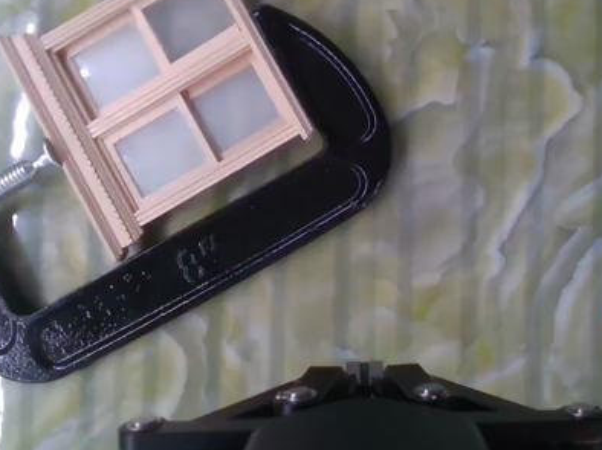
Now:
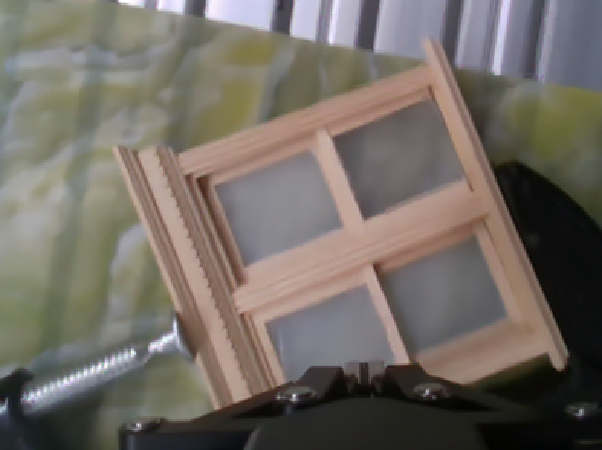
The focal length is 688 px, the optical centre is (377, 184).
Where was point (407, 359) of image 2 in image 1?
[213, 156]
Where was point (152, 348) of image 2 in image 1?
[35, 165]
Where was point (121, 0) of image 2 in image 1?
out of view
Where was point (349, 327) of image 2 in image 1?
[173, 141]
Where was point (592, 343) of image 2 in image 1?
[340, 127]
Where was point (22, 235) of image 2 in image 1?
out of view
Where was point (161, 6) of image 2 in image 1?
out of view
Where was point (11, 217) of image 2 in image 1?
out of view
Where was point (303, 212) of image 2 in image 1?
[133, 67]
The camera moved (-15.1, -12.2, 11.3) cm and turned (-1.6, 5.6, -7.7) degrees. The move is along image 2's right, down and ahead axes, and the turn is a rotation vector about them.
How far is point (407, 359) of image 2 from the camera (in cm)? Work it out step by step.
In image 1: (213, 156)
Lens distortion: small
Corrected for the turn = (213, 156) rotated by (1.6, -5.6, 7.7) degrees = (147, 109)
Disparity in x = 147 − 407 = -260 px
Pixels from centre = 147 − 377 = -230 px
Depth = (focal length × move right − pixels from centre × move ahead) ÷ disparity = (688 × (-15.1) − (-230) × 11.3) ÷ (-260) = (-10388.8 − (-2599)) ÷ (-260) = -7789.8 ÷ (-260) = 30.0 cm
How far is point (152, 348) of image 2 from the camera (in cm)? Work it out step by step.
In image 1: (35, 165)
Lens distortion: small
Corrected for the turn = (35, 165) rotated by (1.6, -5.6, 7.7) degrees = (-47, 91)
Disparity in y = 91 − 348 = -257 px
Pixels from centre = 91 − 184 = -93 px
Depth = (focal length × move down − pixels from centre × move ahead) ÷ disparity = (688 × (-12.2) − (-93) × 11.3) ÷ (-257) = (-8393.6 − (-1050.9)) ÷ (-257) = -7342.7 ÷ (-257) = 28.6 cm
